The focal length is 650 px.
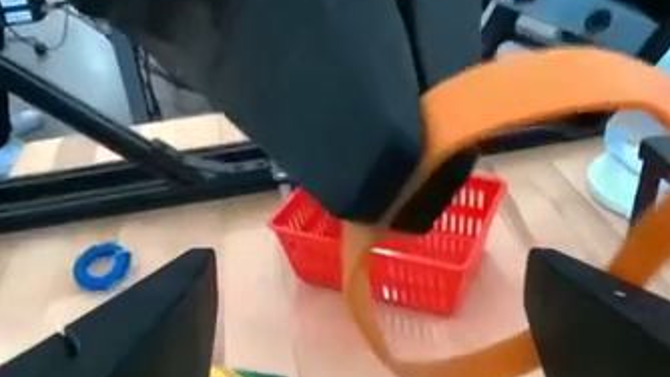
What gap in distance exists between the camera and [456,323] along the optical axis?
45.9 centimetres

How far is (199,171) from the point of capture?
0.616m

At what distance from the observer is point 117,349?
2.71 inches

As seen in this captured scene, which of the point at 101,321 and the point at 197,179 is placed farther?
the point at 197,179

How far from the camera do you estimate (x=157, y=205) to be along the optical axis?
61.6 centimetres

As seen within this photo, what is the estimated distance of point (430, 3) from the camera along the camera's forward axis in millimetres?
74

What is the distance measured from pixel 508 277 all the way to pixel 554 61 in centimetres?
44.5

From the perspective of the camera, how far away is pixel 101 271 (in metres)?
0.539

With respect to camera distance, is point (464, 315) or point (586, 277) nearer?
point (586, 277)

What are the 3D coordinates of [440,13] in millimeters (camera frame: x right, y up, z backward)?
(12, 20, -74)

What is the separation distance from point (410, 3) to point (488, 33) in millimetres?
91

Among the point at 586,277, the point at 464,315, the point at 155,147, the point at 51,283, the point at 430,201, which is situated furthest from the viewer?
the point at 155,147

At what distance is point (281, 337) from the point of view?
0.463 m

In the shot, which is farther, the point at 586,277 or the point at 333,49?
the point at 586,277

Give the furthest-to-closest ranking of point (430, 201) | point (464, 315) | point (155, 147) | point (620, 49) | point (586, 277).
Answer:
point (155, 147), point (464, 315), point (620, 49), point (586, 277), point (430, 201)

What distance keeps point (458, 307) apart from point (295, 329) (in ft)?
0.381

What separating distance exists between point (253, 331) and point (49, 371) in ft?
1.367

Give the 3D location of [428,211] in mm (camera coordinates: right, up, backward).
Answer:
(9, -2, -64)

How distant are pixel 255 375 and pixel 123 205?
26.3cm

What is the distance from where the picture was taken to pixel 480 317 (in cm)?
46.3

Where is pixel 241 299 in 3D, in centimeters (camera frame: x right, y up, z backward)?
(-7.2, -8.5, -50.1)

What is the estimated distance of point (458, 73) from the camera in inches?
2.69

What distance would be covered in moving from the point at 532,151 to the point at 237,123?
1.965ft
